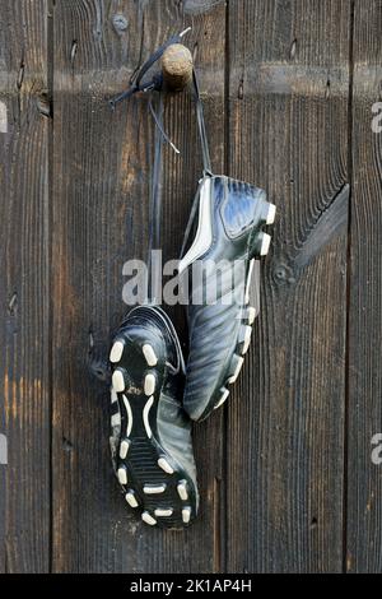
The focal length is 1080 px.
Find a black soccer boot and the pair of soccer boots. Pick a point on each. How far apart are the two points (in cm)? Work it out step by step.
Black soccer boot: pixel (220, 287), depth ~ 123.8 cm
Pair of soccer boots: pixel (209, 360), depth ~ 123.1 cm
Offset across the image ~ 8.4 cm
Depth offset = 123.8 - 123.1 = 0.7 cm
Straight-line distance = sqrt(offset across the image**2 + depth offset**2) = sqrt(8.4**2 + 0.7**2) = 8.4 cm
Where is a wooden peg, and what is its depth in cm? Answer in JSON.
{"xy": [177, 66], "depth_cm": 122.1}
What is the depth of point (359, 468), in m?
1.339
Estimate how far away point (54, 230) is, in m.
1.327
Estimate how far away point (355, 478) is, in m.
1.339
